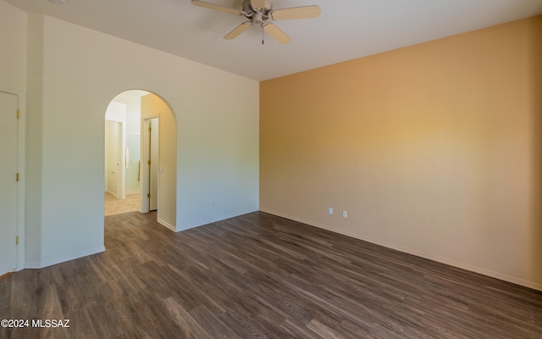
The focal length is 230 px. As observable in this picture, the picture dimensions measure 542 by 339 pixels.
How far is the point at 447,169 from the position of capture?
3141 mm

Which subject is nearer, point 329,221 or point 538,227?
point 538,227

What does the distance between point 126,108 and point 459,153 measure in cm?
826

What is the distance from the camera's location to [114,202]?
21.4ft

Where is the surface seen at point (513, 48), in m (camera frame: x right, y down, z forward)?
(2.83, -1.41, 2.69)

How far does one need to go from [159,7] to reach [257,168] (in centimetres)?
372

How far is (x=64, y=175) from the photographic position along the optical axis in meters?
3.04

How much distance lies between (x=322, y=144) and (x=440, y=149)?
1.88 meters

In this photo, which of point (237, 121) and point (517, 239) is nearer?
point (517, 239)

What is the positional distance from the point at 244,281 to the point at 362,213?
92.6 inches

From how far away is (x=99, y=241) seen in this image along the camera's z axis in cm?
335

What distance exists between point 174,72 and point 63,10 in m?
1.52

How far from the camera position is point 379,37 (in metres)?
3.17

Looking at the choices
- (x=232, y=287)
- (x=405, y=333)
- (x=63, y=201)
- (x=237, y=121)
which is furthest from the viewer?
(x=237, y=121)

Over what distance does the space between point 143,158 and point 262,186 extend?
2889mm

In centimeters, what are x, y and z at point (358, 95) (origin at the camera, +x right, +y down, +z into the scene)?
(150, -127, 395)

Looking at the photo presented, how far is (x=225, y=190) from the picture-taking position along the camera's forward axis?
4996 millimetres

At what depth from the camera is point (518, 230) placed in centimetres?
271

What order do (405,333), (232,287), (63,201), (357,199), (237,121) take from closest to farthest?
(405,333) < (232,287) < (63,201) < (357,199) < (237,121)

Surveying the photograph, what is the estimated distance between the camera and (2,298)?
7.54 ft

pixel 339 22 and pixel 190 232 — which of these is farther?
pixel 190 232

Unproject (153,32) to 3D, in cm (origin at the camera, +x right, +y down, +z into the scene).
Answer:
(-160, -187, 316)

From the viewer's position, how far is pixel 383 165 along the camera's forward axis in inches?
147
